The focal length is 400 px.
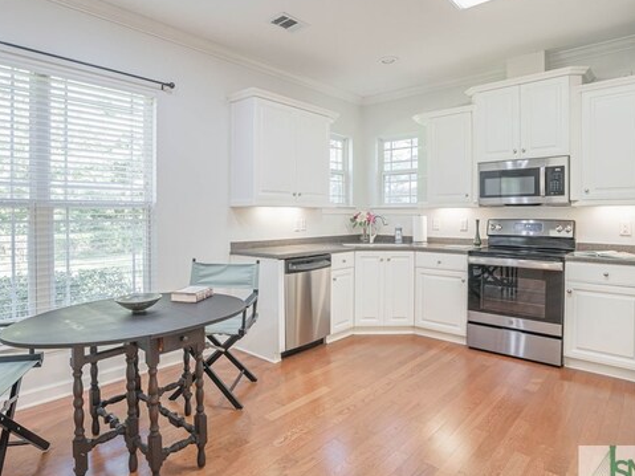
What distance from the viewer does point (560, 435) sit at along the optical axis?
241 centimetres

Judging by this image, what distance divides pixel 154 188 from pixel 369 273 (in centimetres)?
225

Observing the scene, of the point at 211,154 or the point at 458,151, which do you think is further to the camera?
the point at 458,151

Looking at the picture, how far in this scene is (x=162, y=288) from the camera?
125 inches

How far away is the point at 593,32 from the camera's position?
3425mm

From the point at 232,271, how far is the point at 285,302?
690 millimetres

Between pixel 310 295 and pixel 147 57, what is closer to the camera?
pixel 147 57

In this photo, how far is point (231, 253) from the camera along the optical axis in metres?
3.75

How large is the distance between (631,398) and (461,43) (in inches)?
118

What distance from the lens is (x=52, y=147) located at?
257cm

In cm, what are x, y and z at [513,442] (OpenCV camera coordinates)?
(106, 111, 233)

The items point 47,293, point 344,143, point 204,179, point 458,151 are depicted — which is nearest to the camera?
point 47,293

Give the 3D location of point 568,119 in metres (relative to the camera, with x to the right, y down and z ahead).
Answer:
(2.09, -1.00, 3.49)

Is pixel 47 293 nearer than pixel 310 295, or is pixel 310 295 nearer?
pixel 47 293

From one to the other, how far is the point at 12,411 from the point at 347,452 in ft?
5.70

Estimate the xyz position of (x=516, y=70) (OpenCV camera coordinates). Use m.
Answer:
(1.88, -1.60, 3.89)

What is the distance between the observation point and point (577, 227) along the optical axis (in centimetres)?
385

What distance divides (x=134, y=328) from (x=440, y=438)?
5.75 feet

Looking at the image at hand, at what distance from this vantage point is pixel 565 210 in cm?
389

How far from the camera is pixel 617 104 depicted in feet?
10.8

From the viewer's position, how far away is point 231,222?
3749 millimetres

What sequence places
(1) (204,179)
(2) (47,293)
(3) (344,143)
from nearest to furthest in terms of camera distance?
(2) (47,293) → (1) (204,179) → (3) (344,143)

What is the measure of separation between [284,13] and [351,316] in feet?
9.29
